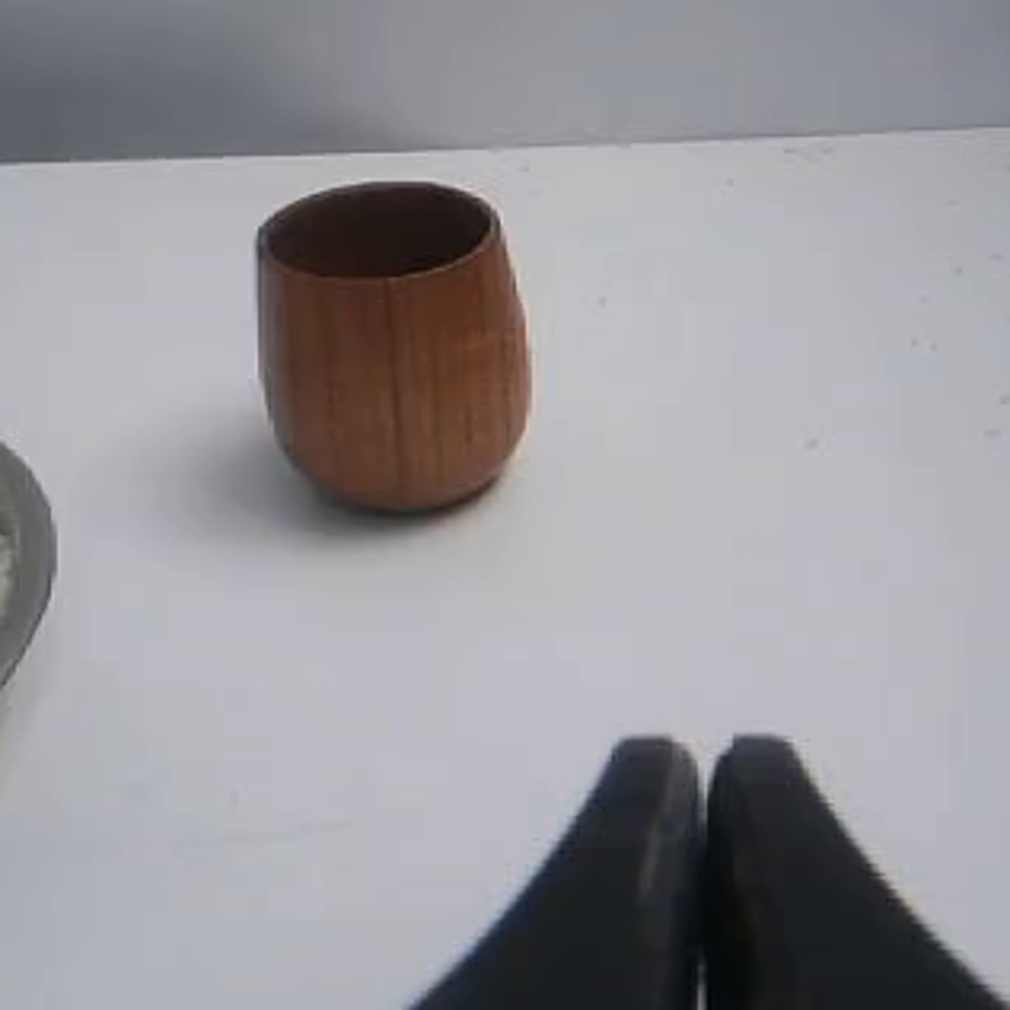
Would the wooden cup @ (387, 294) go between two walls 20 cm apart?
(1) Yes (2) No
(1) Yes
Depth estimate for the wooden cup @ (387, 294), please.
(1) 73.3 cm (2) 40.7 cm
(2) 40.7 cm
